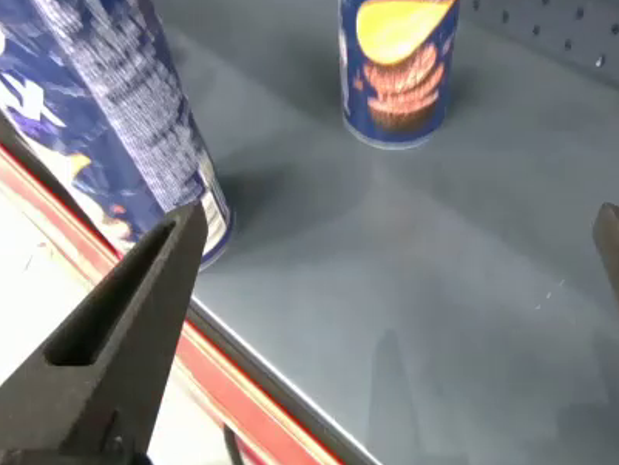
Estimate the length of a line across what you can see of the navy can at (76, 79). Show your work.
Actual size ≈ 5.8 cm
Endpoints: (19, 129), (155, 13)
Size in the image = √((155 − 19)² + (129 − 13)²) = 179 px
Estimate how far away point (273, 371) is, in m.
0.225
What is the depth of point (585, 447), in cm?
20.7
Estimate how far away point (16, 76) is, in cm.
14.2
